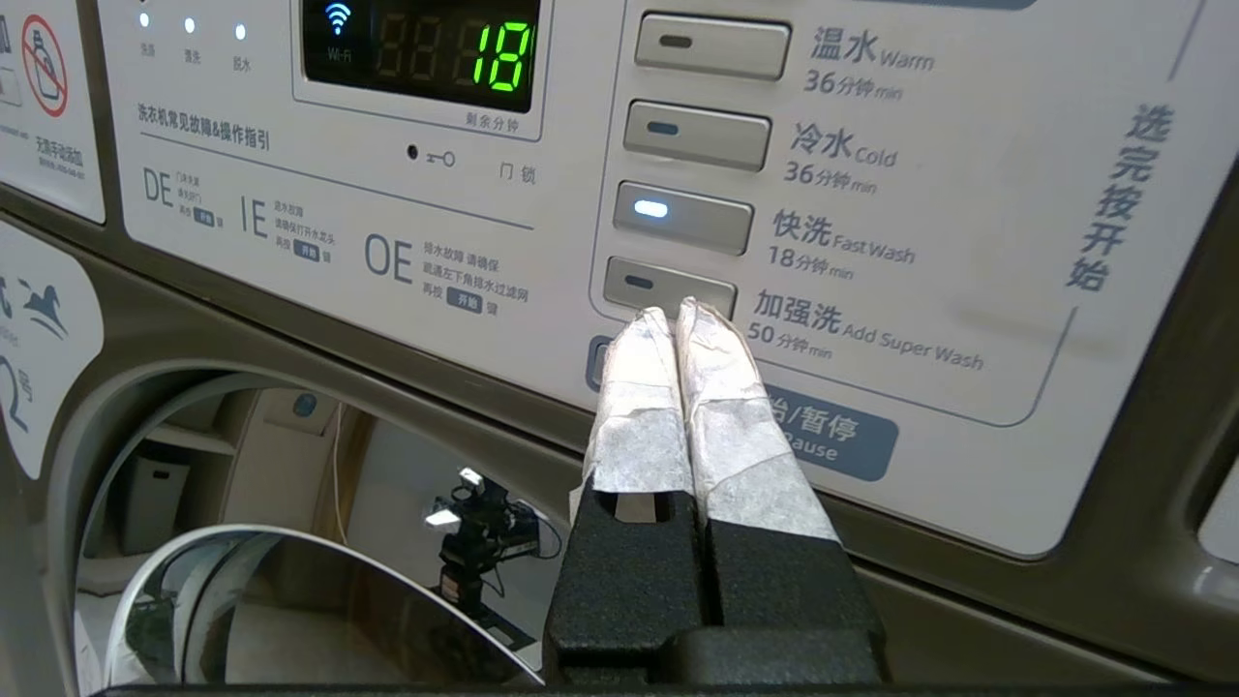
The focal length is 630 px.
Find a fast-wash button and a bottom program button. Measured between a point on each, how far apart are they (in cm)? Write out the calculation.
Fast-wash button: pixel (683, 215), depth ~ 14.6 cm
Bottom program button: pixel (649, 283), depth ~ 15.4 cm
Offset across the image ~ 1.7 cm
Depth offset = 15.4 - 14.6 = 0.8 cm
Distance = sqrt(offset across the image**2 + depth offset**2) = sqrt(1.7**2 + 0.8**2) = 1.9 cm
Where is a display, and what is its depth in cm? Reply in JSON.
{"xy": [502, 53], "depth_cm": 15.4}
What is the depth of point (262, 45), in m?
0.18
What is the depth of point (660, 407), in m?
0.10
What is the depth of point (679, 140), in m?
0.14
